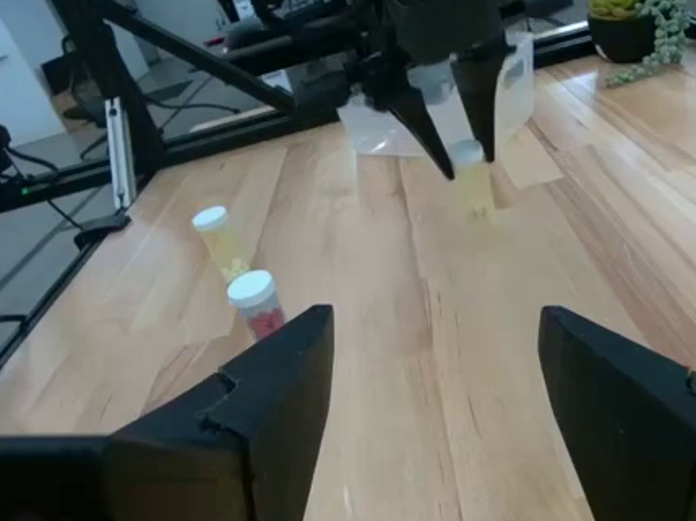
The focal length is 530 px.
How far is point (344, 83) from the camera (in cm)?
31.0
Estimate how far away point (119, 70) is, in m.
0.667
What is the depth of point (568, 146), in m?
0.481
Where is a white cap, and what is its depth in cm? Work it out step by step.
Pixel: (252, 288)
Edges: (229, 300), (271, 279)
Span in pixels = sqrt((271 - 229)^2 + (300 - 279)^2) = 47 px
Physical span ≈ 2.5 cm
Distance from the camera = focal length * physical span / span in pixels = 530 * 2.5 / 47 = 28.2 cm
